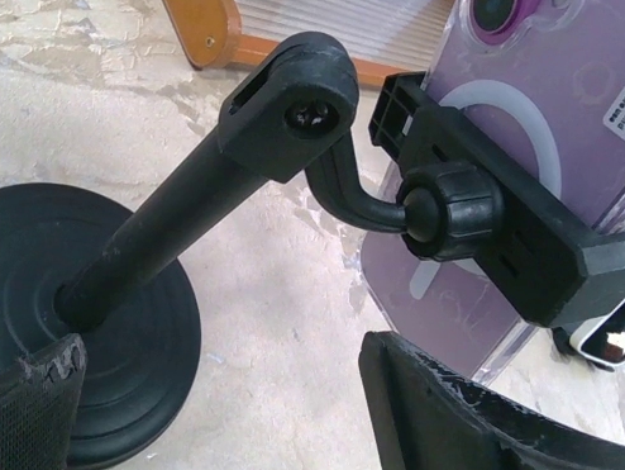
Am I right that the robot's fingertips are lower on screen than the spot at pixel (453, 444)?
No.
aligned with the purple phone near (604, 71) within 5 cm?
no
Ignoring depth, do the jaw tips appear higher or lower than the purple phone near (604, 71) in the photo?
In the photo, the jaw tips appear lower than the purple phone near (604, 71).
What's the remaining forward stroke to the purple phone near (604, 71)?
I'd say 28 mm.
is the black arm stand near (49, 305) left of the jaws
yes
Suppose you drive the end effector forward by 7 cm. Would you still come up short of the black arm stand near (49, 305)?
no
